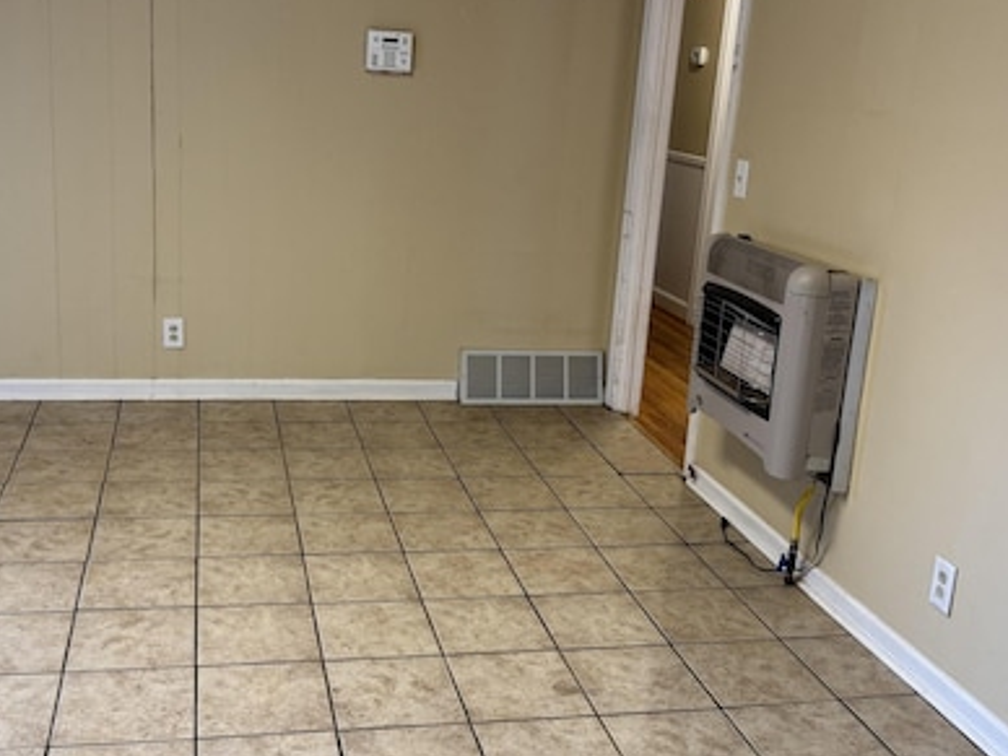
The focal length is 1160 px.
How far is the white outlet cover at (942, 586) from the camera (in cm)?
277.8
